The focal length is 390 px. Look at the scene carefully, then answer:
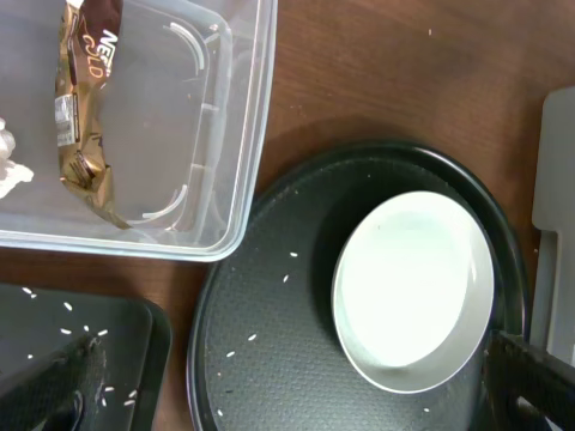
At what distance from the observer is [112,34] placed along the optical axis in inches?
10.08

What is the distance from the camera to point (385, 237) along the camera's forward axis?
0.364 meters

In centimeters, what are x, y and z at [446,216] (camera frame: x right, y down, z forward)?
(15.7, 0.1, 38.0)

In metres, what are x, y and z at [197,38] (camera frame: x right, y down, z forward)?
(-0.069, -0.135, 0.299)

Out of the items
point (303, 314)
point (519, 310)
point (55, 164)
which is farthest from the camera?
point (519, 310)

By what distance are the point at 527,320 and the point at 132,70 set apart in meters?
0.458

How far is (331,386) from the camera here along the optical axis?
34.3 cm

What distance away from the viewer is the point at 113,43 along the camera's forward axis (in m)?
0.257

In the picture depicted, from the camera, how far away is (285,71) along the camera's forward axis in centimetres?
33.5

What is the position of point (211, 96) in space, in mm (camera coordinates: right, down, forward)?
(-59, -92, 303)

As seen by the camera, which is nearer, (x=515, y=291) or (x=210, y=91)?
(x=210, y=91)

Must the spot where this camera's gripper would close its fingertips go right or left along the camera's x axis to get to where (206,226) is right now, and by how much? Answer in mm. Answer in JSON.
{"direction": "left", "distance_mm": 62}

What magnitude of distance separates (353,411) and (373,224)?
0.172 metres

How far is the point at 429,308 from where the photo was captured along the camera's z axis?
1.260 ft

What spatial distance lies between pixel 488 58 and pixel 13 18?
441mm

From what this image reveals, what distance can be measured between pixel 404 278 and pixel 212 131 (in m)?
0.224

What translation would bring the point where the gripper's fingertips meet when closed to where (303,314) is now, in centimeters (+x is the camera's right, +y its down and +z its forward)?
(1.2, 5.1, 23.9)

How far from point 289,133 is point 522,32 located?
335mm

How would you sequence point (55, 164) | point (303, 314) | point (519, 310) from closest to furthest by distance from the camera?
point (55, 164), point (303, 314), point (519, 310)

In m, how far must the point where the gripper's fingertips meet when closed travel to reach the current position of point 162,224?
0.217

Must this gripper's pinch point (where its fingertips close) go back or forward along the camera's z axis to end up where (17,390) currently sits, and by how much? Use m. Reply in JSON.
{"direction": "back", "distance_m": 0.027}

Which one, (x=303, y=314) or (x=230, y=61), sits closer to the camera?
(x=230, y=61)

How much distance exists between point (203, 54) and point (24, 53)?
117mm

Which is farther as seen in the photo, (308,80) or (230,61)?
(308,80)

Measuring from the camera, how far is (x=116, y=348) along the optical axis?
0.278m

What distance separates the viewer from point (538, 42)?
461 mm

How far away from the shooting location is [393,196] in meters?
0.348
